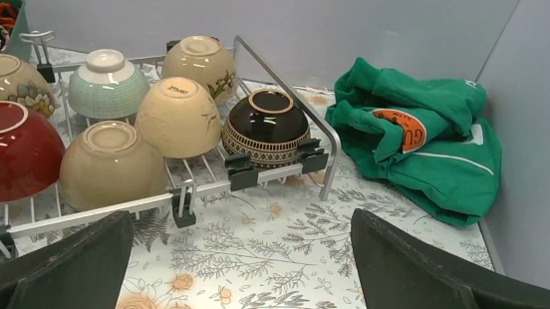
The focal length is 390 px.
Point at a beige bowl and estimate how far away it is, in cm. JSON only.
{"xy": [178, 117], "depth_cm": 44.2}
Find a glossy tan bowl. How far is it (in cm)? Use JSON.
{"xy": [198, 59], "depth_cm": 53.6}
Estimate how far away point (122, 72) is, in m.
0.509
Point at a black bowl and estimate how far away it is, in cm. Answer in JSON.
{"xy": [265, 127], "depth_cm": 44.7}
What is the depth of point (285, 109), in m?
0.452
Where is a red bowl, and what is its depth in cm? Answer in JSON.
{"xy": [3, 149], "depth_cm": 37.1}
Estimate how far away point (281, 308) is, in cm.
38.1
